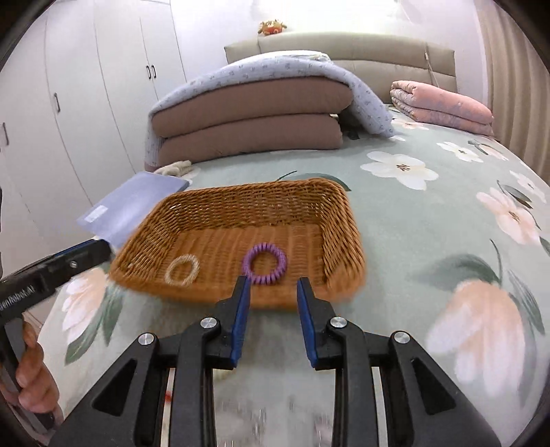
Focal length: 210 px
nearer item, the spot at pixel (430, 235) vs the spot at pixel (134, 101) ... The spot at pixel (430, 235)
range to the spot at pixel (194, 57) ... 53.9 in
sensor-to-spot at pixel (235, 50) distance ... 46.6 in
the spot at pixel (199, 193) range from camera ... 12.5 in
the spot at pixel (234, 55) depth ... 47.6 in
measured depth of the spot at pixel (190, 125) ... 22.2 in
